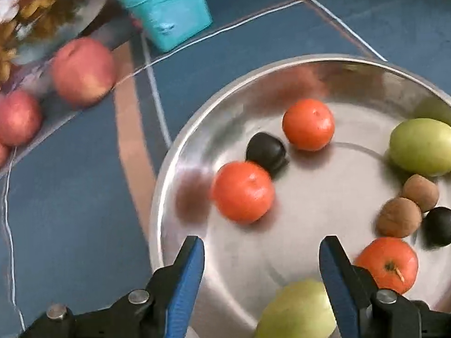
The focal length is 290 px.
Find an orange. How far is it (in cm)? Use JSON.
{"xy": [308, 125], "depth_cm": 18.6}
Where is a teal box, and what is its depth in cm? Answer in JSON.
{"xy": [172, 12], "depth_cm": 25.3}
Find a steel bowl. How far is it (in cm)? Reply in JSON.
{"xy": [336, 189], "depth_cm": 19.3}
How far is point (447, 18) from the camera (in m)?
0.245
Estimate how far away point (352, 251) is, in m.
0.173
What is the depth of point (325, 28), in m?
0.260
